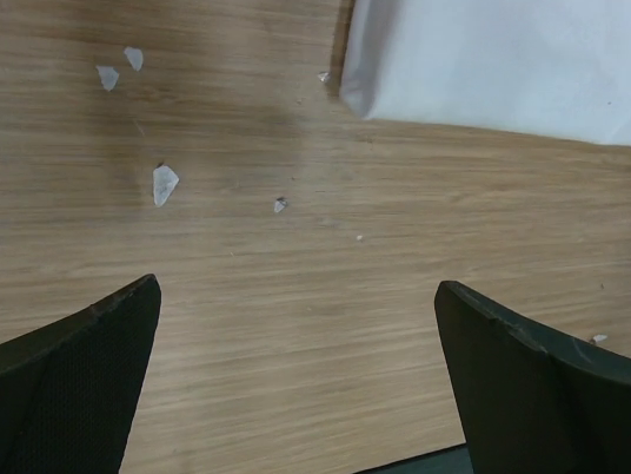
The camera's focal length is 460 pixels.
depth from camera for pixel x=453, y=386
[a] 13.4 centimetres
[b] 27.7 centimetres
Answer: [a]
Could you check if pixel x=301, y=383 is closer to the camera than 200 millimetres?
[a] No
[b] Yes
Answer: [a]
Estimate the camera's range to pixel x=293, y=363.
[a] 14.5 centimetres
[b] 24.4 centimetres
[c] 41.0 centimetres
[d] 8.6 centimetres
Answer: [b]
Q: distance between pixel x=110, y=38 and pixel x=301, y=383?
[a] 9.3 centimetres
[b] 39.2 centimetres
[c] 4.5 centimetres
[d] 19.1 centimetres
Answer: [d]
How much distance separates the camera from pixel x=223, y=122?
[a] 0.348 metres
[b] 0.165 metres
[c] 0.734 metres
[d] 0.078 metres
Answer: [b]
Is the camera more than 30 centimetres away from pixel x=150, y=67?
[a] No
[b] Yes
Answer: [a]
